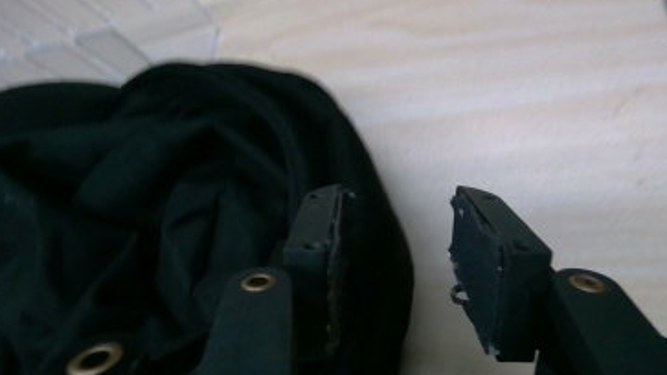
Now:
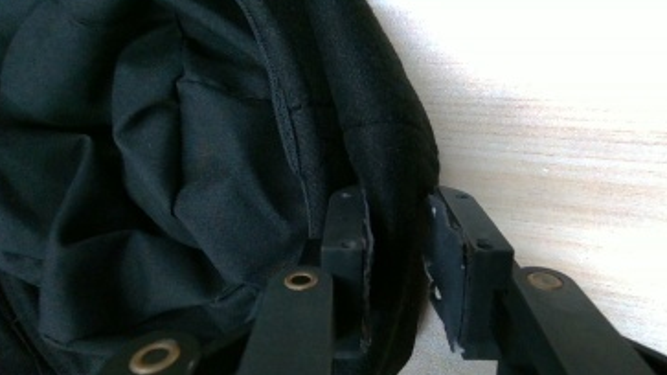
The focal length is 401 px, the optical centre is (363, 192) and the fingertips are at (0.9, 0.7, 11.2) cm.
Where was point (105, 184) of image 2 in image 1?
[136, 274]
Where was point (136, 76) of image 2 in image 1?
[190, 191]
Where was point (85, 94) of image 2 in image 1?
[143, 201]
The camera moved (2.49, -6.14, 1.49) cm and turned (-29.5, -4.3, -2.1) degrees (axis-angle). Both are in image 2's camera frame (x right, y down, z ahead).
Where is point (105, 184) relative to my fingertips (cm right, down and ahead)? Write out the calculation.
Same point in image 1: (136, 274)
Lens distortion: small
With the camera's turn undone = (136, 274) rotated by (29.5, 4.3, 2.1) degrees = (169, 55)
Shift in y = 55 − 184 = -129 px
Pixels from centre = 55 − 192 = -137 px
Depth = (focal length × move down − pixels from centre × move ahead) / shift = (401 × (-6.14) − (-137) × 1.49) / (-129) = (-2462.14 − (-204.13)) / (-129) = -2258.01 / (-129) = 17.5 cm
Right of the camera = (x − centre x) × depth / focal length = (105 − 363) × 17.5 / 401 = -11.3 cm
Down from the camera = (y − centre y) × depth / focal length = (184 − 192) × 17.5 / 401 = -0.3 cm
From the fingertips = (right, down, depth) − fingertips = (-11.3, -0.3, 17.5) − (0.9, 0.7, 11.2) = (-12.2, -1.0, 6.3) cm
Between the fingers? no
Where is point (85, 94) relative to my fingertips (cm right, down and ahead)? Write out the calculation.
Same point in image 1: (143, 201)
Lens distortion: small
With the camera's turn undone = (143, 201) rotated by (29.5, 4.3, 2.1) degrees = (158, -28)
Shift in y = -28 − 94 = -122 px
Pixels from centre = -28 − 192 = -220 px
Depth = (focal length × move down − pixels from centre × move ahead) / shift = (401 × (-6.14) − (-220) × 1.49) / (-122) = (-2462.14 − (-327.8)) / (-122) = -2134.34 / (-122) = 17.5 cm
Right of the camera ≈ -12.3 cm
Down from the camera ≈ -4.3 cm
From the fingertips = (right, down, depth) − fingertips = (-12.3, -4.3, 17.5) − (0.9, 0.7, 11.2) = (-13.2, -5.0, 6.3) cm
Between the fingers? no
